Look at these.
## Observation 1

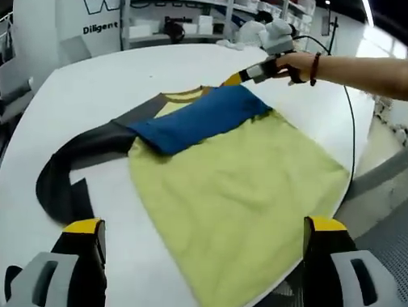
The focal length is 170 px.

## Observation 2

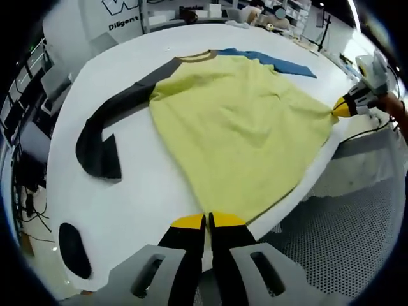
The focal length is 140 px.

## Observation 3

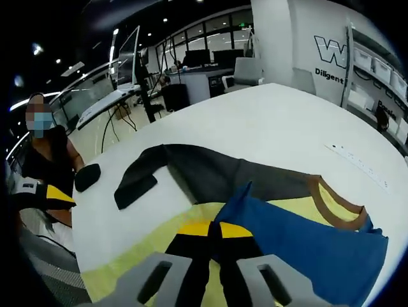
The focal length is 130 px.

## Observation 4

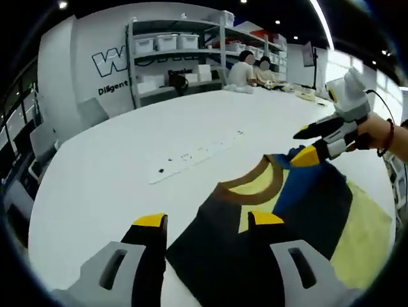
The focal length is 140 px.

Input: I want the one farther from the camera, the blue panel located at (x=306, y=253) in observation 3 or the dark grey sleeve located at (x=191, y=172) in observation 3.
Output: The dark grey sleeve, it's more distant.
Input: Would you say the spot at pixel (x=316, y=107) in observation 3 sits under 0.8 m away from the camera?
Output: Yes
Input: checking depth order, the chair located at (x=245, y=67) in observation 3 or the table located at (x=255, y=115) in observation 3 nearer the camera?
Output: The nearer one is the table.
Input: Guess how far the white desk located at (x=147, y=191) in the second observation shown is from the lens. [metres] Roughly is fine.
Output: The white desk located at (x=147, y=191) in the second observation shown sits about 0.16 m away.
